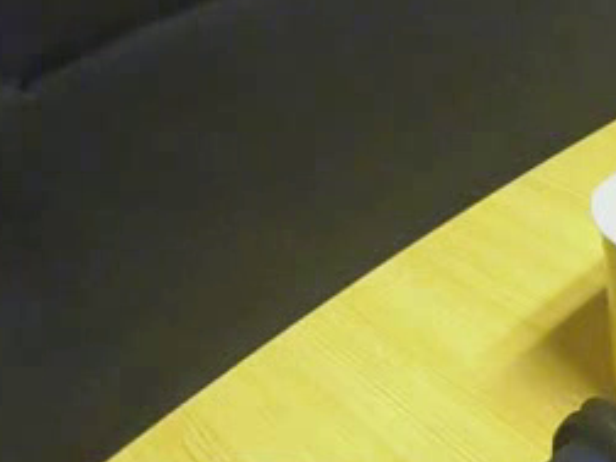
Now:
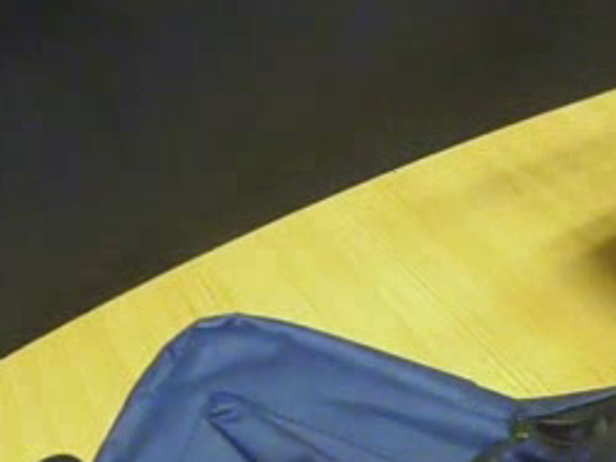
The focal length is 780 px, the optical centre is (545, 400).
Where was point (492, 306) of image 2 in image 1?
[457, 408]
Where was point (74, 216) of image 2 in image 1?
[62, 386]
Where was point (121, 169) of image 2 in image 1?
[93, 339]
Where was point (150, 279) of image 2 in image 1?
[147, 429]
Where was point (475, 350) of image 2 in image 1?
[445, 454]
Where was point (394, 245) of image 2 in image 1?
[361, 363]
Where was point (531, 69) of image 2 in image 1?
[452, 168]
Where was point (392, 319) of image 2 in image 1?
[369, 434]
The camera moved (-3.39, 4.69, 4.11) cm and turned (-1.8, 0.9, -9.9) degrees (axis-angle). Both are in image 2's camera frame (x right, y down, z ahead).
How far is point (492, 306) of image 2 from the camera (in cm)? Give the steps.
Match in image 1: (457, 408)
Lens distortion: too large to triangulate
Depth ≈ 50.0 cm
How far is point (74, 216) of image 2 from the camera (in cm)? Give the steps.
Match in image 1: (62, 386)
Lens distortion: too large to triangulate
Depth ≈ 40.2 cm
